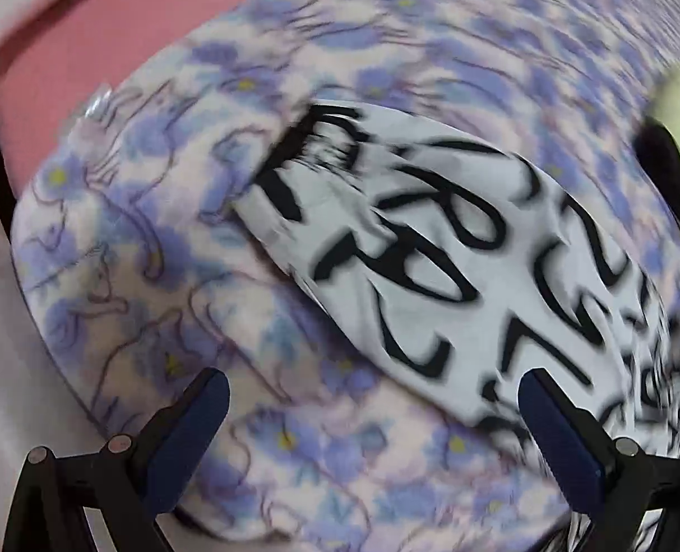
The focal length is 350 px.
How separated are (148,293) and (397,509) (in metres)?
0.231

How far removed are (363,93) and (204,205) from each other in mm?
136

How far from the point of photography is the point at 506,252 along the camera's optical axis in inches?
8.75

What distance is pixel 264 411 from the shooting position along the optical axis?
0.684 ft

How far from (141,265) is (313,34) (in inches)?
8.41

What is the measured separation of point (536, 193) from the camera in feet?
0.674

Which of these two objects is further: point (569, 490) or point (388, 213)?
point (388, 213)

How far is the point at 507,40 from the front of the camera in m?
0.243

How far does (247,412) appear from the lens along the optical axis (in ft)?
0.677

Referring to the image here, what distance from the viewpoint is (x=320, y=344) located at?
0.715 feet

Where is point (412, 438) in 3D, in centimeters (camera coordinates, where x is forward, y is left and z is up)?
(21.7, -4.8, -11.2)

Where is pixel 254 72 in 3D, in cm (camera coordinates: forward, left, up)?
(21.8, 6.5, 14.8)

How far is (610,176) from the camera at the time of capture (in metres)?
0.247

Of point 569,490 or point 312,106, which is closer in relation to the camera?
point 569,490

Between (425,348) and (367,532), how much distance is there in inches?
5.90

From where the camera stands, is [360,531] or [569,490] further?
[360,531]

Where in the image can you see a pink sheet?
(147,7)

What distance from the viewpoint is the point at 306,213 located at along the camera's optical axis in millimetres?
195
